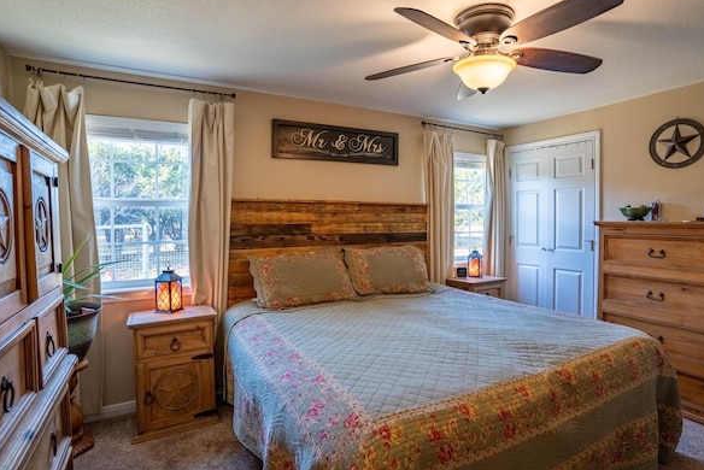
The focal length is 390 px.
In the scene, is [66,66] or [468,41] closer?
[468,41]

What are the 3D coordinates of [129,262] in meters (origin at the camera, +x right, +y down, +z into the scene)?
(-1.57, 0.19, 2.84)

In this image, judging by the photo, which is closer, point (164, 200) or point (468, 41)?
point (468, 41)

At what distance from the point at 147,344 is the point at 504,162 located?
3.85 meters

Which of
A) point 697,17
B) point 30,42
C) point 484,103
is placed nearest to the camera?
point 697,17

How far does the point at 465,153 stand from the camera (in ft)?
13.9

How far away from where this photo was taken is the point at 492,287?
385 centimetres

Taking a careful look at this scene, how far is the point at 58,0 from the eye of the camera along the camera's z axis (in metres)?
1.83

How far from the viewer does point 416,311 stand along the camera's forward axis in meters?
2.58

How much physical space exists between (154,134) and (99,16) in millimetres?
969

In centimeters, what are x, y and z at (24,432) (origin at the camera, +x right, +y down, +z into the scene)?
(-83, 50, 104)

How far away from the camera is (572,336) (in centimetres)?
195

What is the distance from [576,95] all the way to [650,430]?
254 centimetres

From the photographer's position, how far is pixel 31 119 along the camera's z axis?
7.88 ft

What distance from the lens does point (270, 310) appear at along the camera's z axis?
2630mm

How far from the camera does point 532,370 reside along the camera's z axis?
62.2 inches

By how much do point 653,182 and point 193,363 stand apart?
3.77 meters

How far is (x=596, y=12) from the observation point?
1.41 metres

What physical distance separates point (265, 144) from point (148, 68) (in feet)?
3.09

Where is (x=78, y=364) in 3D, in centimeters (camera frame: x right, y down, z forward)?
(-152, 72, 226)

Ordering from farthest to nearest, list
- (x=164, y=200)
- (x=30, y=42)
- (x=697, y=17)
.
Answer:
1. (x=164, y=200)
2. (x=30, y=42)
3. (x=697, y=17)

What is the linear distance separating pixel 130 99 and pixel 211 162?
2.19 feet
